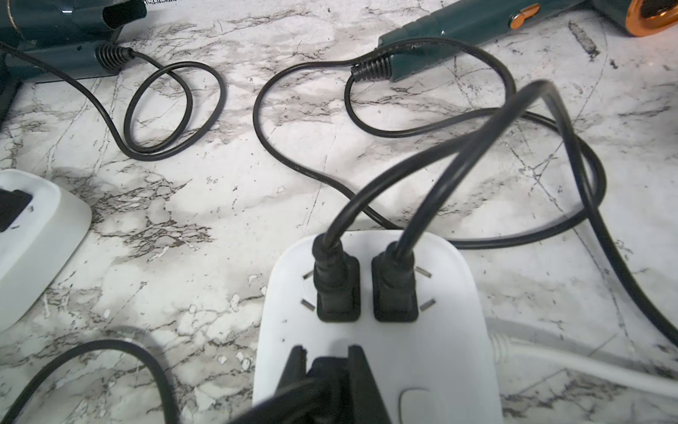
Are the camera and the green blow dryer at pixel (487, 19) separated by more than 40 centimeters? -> no
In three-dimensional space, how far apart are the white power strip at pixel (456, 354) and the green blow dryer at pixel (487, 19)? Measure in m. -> About 0.218 meters apart.
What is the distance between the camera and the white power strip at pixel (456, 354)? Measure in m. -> The white power strip at pixel (456, 354) sits about 0.111 meters away.
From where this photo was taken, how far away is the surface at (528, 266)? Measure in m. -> Approximately 0.155 meters.
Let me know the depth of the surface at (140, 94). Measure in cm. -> About 26.9 centimeters from the camera.
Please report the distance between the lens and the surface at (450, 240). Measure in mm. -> Somewhere near 164 millimeters.
